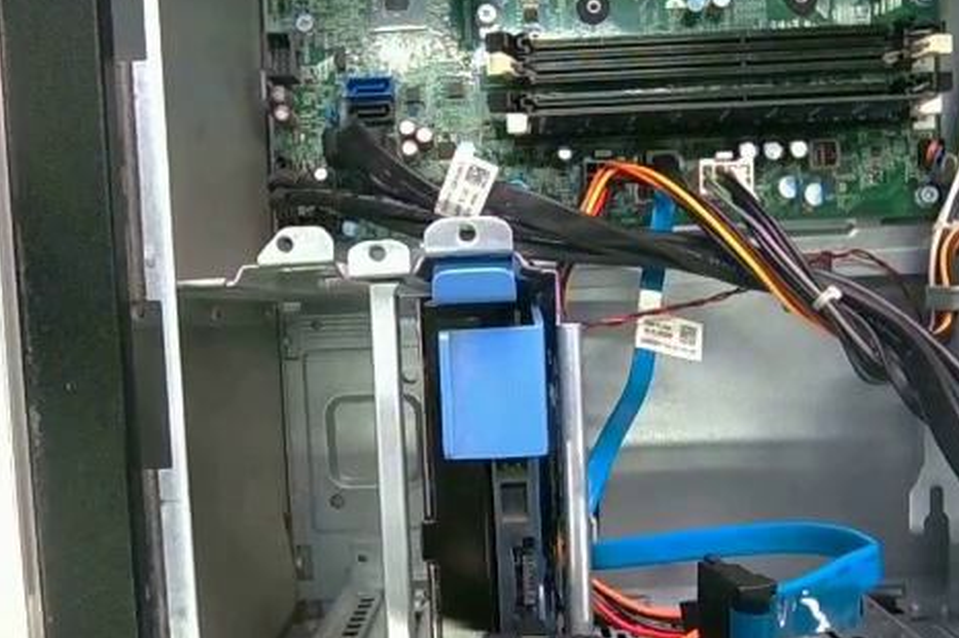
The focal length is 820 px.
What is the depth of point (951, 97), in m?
0.299
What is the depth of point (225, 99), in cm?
25.2
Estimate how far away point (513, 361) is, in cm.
16.3
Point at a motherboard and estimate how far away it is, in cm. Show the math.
Position in the image: (564, 13)
Edges: (266, 37), (947, 37)
Size in the image = 947 - 266 = 681 px
True size ≈ 23.9 cm
Depth = focal length * true size / size in the image = 820 * 23.9 / 681 = 28.8 cm
